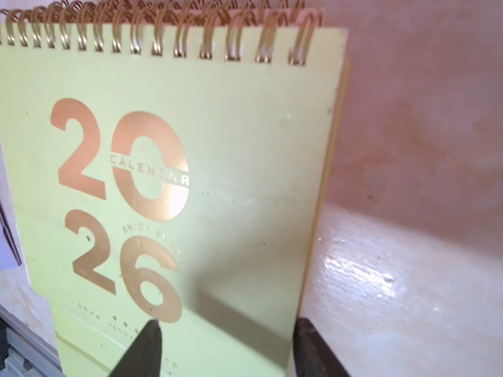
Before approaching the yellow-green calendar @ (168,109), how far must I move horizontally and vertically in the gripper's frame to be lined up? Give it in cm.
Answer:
left 1.6 cm, then up 6.8 cm
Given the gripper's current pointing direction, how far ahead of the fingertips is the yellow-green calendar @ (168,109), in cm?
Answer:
about 1.6 cm
